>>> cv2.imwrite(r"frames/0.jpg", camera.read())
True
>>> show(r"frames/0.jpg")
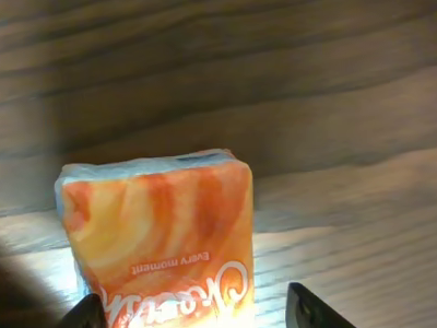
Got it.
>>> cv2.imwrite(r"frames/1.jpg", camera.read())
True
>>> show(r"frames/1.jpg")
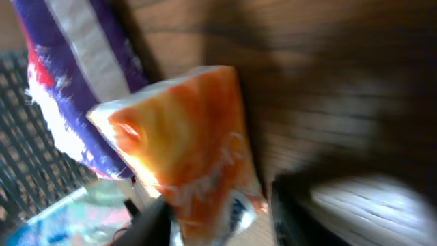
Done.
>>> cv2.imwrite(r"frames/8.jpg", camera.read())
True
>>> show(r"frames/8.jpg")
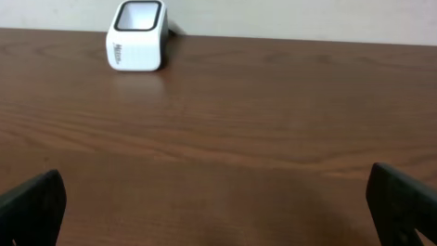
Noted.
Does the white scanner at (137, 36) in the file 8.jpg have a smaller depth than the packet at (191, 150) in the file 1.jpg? no
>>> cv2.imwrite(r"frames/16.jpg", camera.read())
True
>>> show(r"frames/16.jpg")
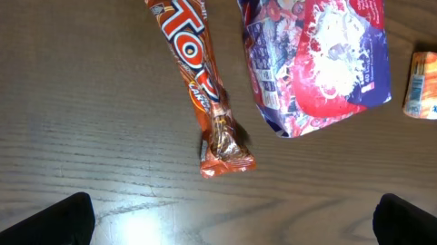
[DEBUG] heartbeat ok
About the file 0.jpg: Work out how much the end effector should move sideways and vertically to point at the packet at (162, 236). left by 0.006 meters, then up by 0.024 meters
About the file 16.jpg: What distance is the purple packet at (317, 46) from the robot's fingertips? approximately 0.172 meters
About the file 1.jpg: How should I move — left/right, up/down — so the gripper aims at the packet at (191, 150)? left by 0.008 meters, then up by 0.031 meters
